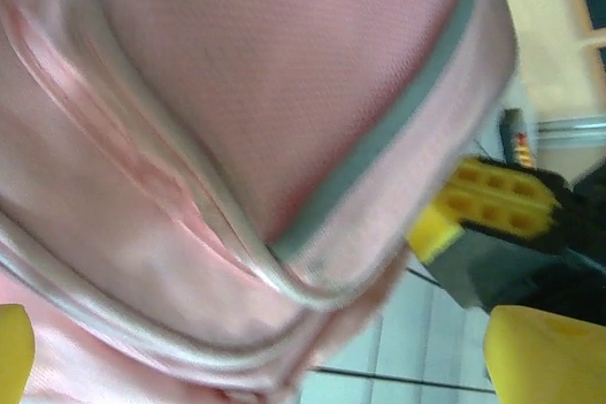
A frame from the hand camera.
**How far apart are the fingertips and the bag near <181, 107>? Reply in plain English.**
Straight-line range from the fingertips to the bag near <181, 107>: 2.1 in.

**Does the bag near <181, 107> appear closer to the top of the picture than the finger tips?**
Yes.

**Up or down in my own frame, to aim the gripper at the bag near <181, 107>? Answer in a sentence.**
To aim directly at the bag near <181, 107>, the end effector must shift, in its own frame, up.

